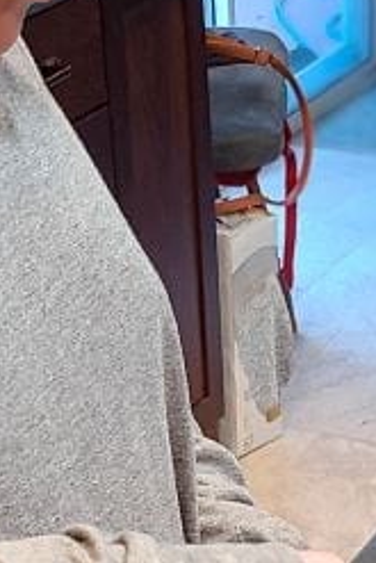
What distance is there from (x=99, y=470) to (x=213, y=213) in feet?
5.43

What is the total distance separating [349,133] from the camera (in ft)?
13.0

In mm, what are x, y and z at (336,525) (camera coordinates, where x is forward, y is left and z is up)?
(2309, -217, -358)

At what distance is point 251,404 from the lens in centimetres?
255

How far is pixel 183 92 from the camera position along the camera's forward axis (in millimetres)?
2277

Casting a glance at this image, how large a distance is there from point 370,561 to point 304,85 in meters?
3.20

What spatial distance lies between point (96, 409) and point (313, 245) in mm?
2585

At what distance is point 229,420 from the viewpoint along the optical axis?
2.52 meters

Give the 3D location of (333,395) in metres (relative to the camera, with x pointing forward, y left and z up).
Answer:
(2.70, -0.25, -0.20)

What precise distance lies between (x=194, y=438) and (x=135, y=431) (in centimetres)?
10

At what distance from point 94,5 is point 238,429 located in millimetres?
790

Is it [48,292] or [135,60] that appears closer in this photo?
[48,292]

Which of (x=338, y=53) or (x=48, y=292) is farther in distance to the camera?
(x=338, y=53)

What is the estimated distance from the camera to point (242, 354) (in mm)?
2528

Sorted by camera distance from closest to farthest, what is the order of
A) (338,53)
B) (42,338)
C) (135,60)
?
(42,338)
(135,60)
(338,53)

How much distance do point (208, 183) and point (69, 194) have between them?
159cm

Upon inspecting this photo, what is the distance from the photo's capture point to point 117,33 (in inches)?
82.8

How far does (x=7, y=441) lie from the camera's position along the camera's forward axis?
71cm

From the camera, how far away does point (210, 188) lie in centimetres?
239

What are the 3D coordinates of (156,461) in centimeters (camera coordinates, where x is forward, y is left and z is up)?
(81, 2, -9)

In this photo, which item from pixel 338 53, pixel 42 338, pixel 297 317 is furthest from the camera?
pixel 338 53

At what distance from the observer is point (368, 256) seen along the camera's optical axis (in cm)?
324
